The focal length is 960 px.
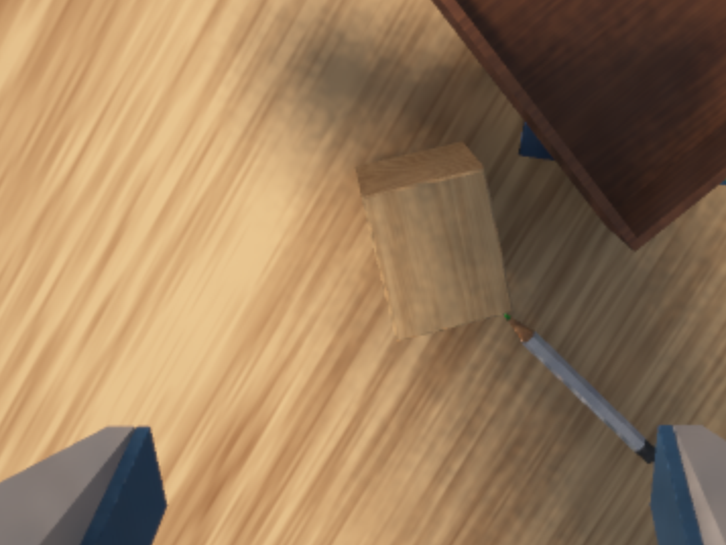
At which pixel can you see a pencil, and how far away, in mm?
(582, 391), 424 mm

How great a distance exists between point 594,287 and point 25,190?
0.238 metres

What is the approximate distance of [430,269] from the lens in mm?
352

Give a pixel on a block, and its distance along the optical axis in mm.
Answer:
[434, 240], 349 mm

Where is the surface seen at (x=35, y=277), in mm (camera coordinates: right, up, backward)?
(-130, -1, -403)

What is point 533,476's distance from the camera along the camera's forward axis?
0.444 meters

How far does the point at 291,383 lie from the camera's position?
0.423m

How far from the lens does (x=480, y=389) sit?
429mm

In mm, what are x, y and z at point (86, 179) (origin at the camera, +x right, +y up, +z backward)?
(-108, 37, -392)

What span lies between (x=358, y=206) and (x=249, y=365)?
83 mm

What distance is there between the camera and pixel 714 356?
43.1 cm

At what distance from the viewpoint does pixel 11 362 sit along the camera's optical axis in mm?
414

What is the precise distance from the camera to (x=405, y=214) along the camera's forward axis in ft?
1.133

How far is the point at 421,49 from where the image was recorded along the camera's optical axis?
0.382 m
